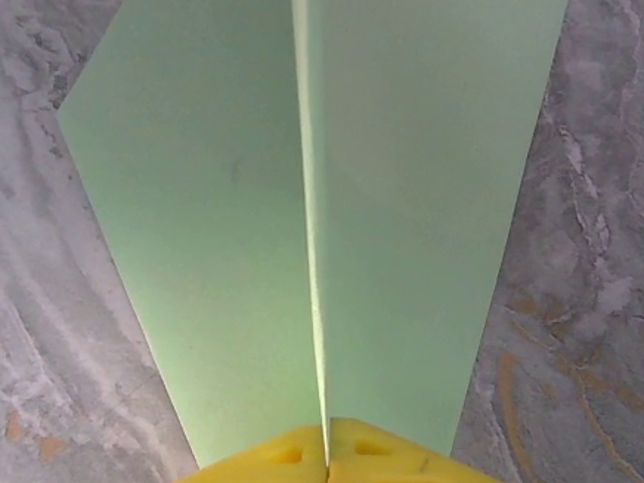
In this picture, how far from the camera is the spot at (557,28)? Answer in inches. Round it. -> 5 in.
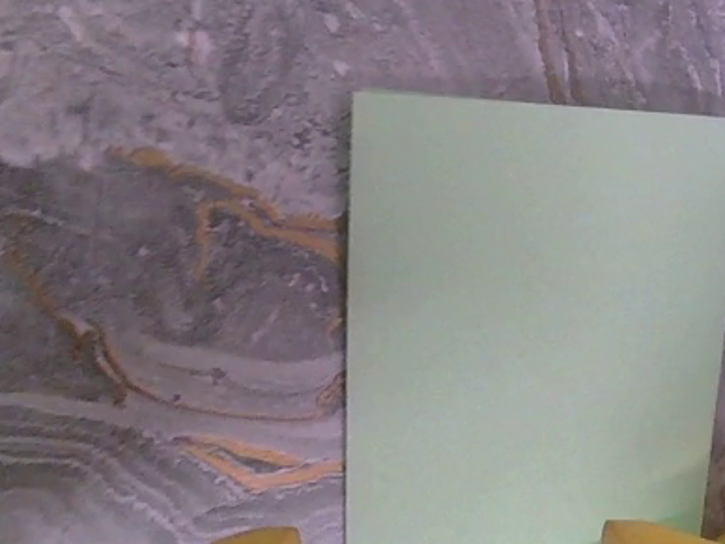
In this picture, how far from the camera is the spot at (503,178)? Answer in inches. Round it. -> 5 in.
